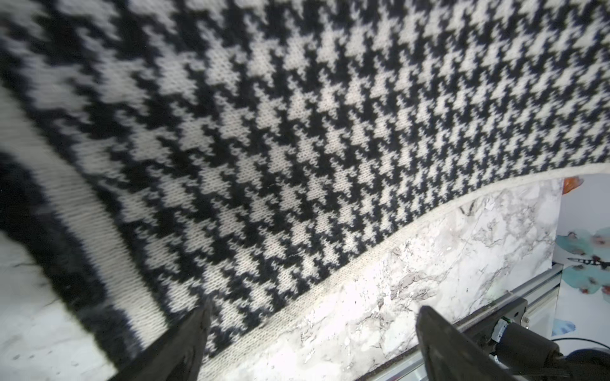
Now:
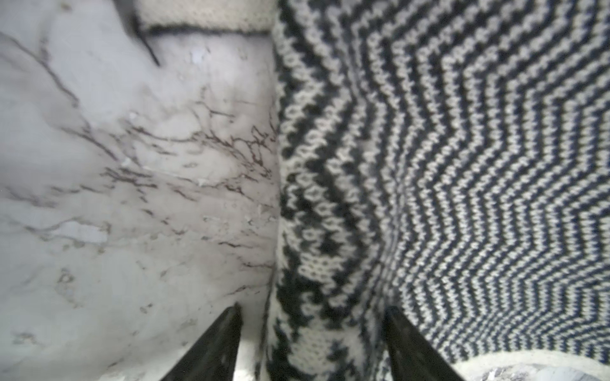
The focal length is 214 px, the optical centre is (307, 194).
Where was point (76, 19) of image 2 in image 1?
out of view
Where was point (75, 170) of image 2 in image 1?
out of view
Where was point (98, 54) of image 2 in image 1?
out of view
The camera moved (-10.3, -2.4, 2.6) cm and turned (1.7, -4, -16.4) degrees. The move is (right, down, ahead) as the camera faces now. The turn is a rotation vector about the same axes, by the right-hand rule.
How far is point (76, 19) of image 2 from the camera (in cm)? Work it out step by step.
Same point in image 1: out of view, so can't triangulate
Depth by eye ≈ 6.0 cm
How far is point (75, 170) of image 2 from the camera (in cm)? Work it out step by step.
Same point in image 1: out of view, so can't triangulate
Depth by eye ≈ 6.7 cm
